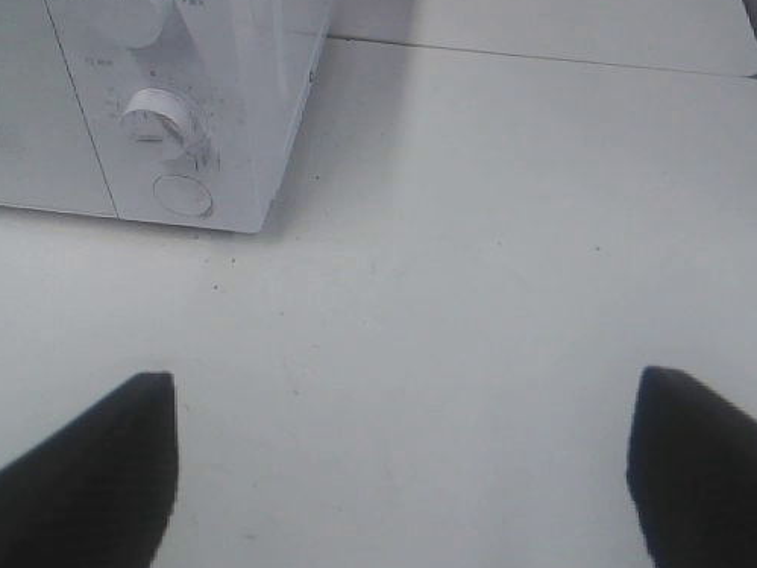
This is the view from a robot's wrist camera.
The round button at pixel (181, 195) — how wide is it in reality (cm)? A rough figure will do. 4
